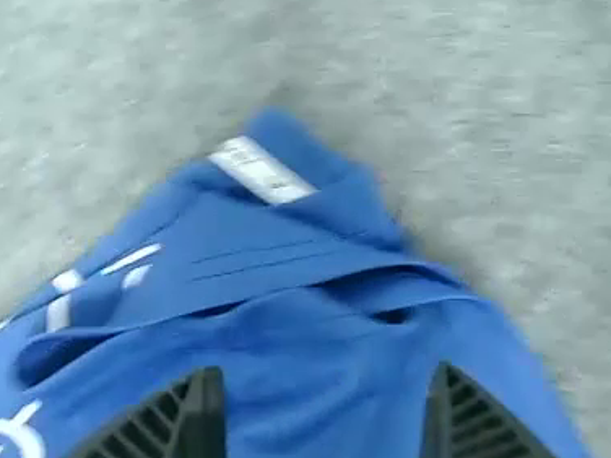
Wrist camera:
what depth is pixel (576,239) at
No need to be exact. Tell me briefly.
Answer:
Maybe 10 inches.
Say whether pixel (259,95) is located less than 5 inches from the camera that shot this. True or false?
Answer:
false
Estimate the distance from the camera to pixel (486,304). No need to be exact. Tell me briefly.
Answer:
Roughly 9 inches from the viewpoint.
